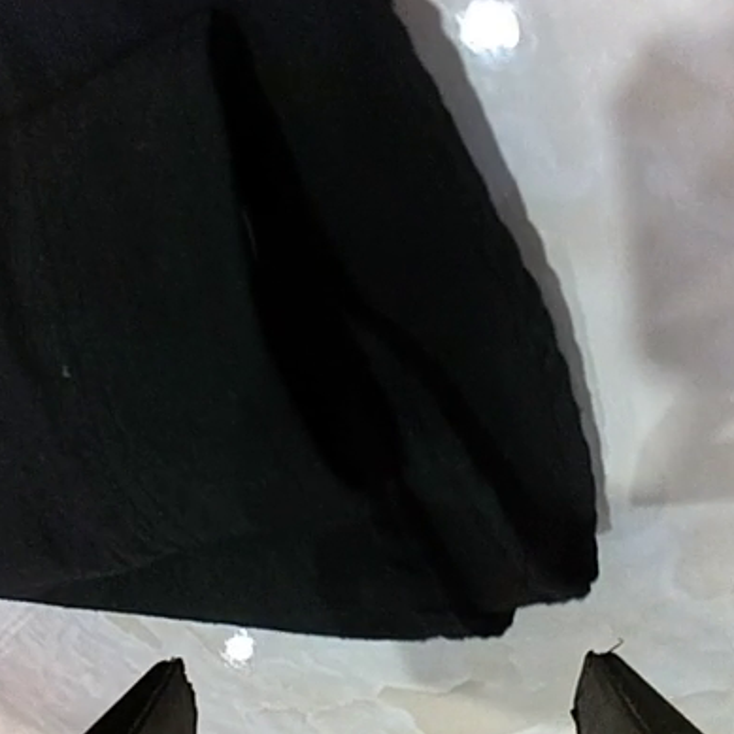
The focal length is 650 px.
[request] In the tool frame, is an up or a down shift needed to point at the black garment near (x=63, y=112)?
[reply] up
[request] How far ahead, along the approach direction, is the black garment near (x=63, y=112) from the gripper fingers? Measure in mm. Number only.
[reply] 60
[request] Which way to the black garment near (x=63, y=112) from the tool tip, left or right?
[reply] left
